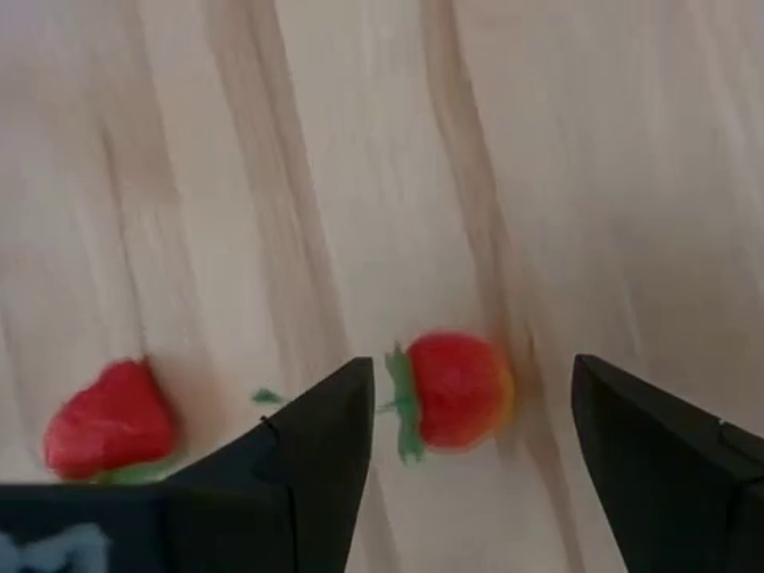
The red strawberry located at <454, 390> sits 4.2 inches from the camera.
